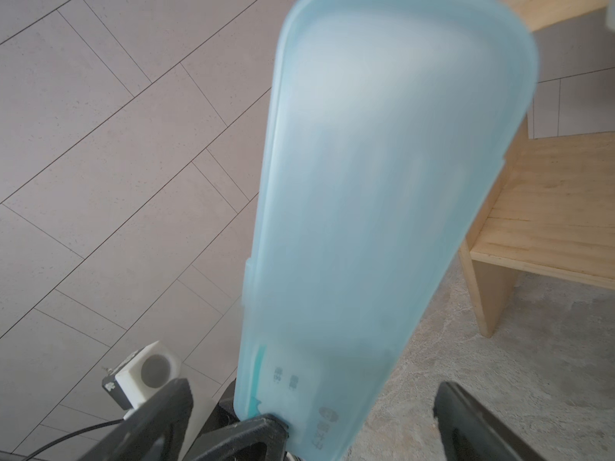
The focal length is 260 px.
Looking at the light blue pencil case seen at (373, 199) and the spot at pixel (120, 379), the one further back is the spot at pixel (120, 379).
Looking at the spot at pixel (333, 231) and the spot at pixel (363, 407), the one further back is the spot at pixel (363, 407).
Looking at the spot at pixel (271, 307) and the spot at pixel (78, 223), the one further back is the spot at pixel (78, 223).
